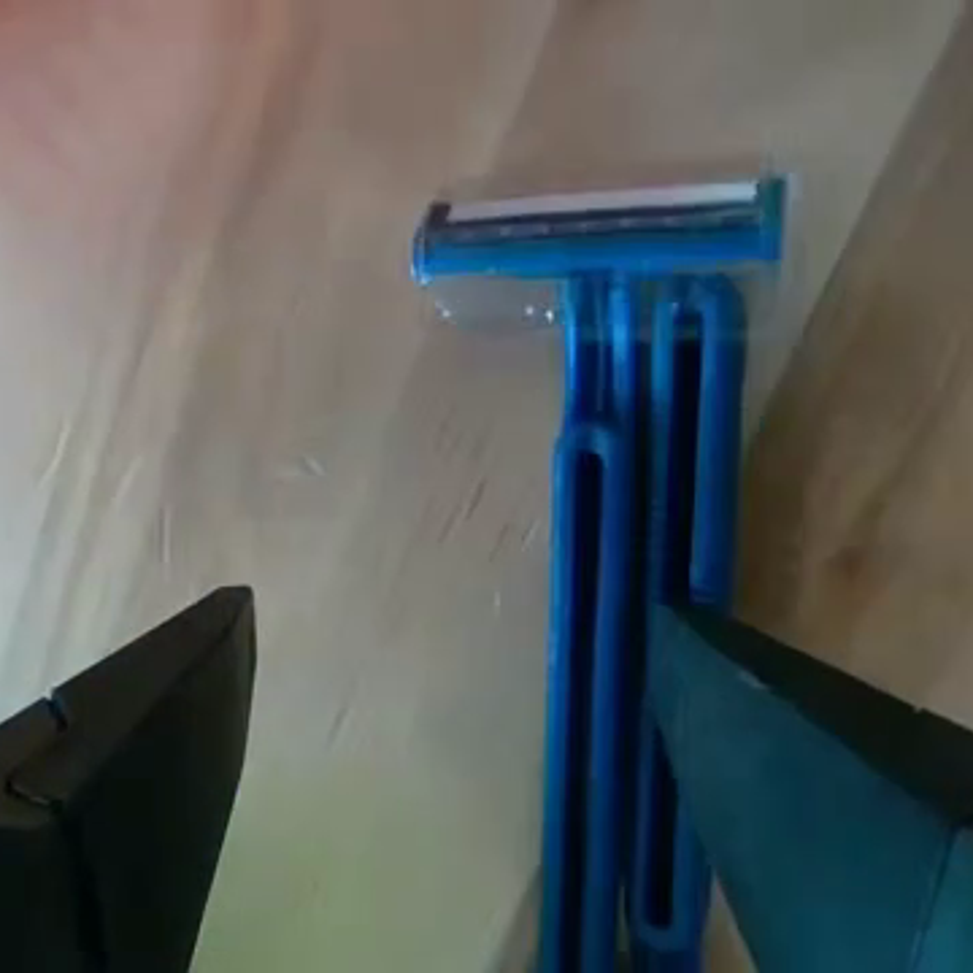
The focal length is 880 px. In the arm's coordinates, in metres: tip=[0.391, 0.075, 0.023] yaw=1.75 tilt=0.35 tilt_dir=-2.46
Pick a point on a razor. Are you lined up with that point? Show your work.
Razor: at (625, 541)
Spot straight below the gripper: (463, 631)
Error right in the image ≈ 0.020 m
Error up in the image ≈ 0.014 m
Image right, in the arm's axes = (cos(yaw), sin(yaw)) = (cos(1.75), sin(1.75)) = (-0.178, 0.984)
Image up, in the arm's axes = (-sin(yaw), cos(yaw)) = (-0.984, -0.178)
Move = error right · image right + error up · image up = 0.020 · (-0.178, 0.984) + 0.014 · (-0.984, -0.178) = (-0.017, 0.017) m
Target = tip + move = (0.391, 0.075) + (-0.017, 0.017) = (0.374, 0.092) m
Distance to move = √((-0.017)² + 0.017²) = 0.024 m
Lined up (within 0.02 m)? 0.024 ≥ 0.02, so no
